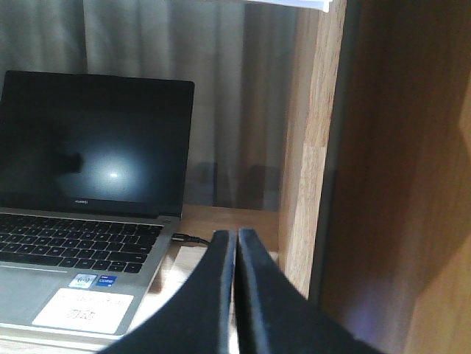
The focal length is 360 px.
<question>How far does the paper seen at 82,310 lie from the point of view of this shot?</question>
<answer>About 35.3 centimeters.</answer>
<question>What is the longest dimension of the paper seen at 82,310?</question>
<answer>That's around 7.9 centimeters.</answer>
